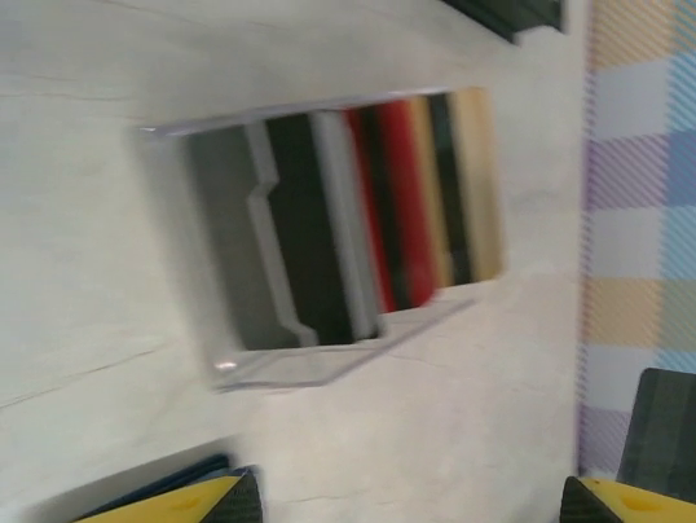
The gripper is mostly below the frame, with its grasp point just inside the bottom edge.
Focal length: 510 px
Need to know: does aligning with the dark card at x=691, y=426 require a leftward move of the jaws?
No.
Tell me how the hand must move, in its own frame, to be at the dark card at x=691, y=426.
Right by 83 mm, down by 23 mm and forward by 51 mm.
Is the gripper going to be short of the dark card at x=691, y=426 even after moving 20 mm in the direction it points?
Yes.
